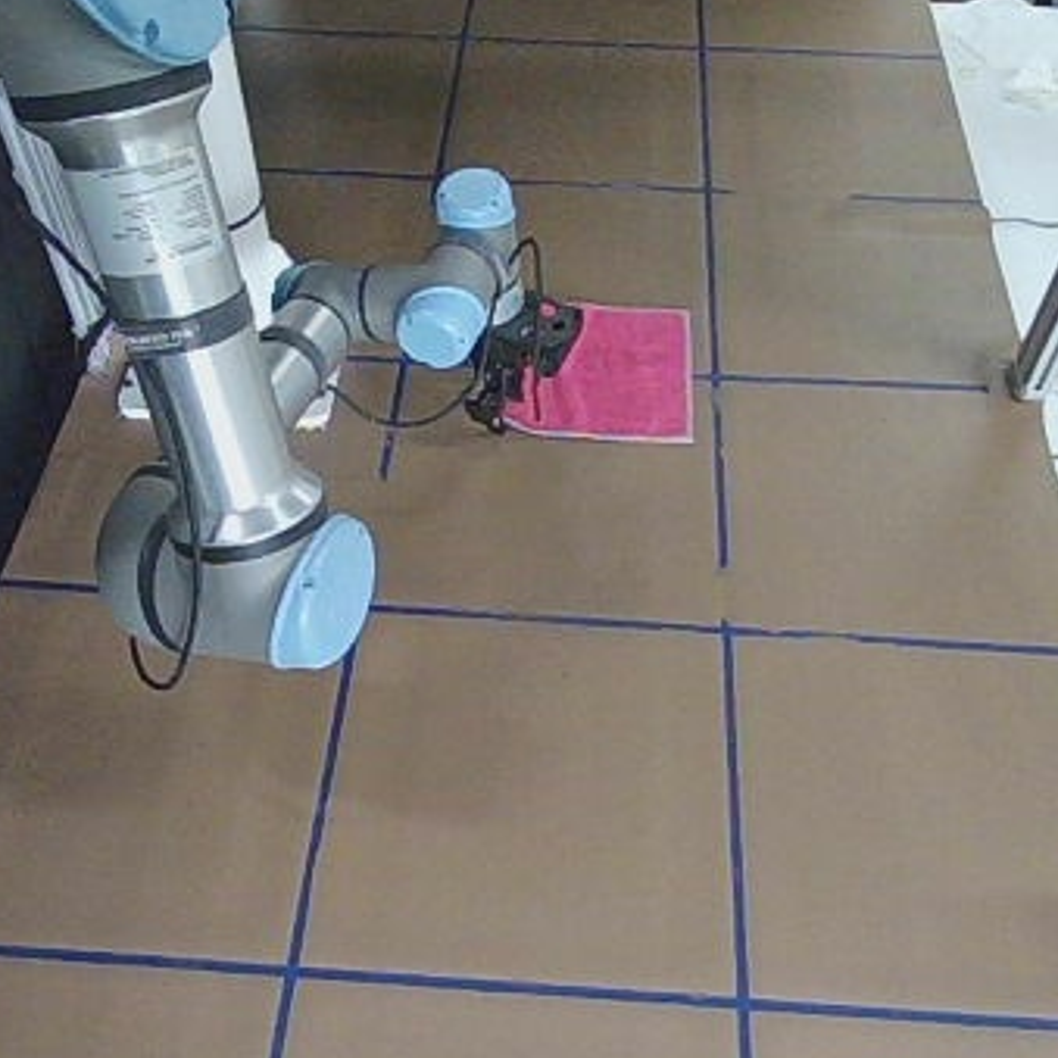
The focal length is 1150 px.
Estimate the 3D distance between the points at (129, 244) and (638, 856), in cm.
68.7
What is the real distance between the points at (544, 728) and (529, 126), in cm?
109.8
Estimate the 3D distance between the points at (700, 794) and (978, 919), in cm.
27.4
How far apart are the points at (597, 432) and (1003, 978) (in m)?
0.756
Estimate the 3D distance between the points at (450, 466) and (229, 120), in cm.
43.5
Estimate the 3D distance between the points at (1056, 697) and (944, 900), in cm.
27.6
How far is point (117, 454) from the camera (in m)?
1.380
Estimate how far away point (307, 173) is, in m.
1.717
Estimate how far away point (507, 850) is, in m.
1.092
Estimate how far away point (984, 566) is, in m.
1.294
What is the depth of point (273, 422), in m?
0.784
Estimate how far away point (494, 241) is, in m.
1.123
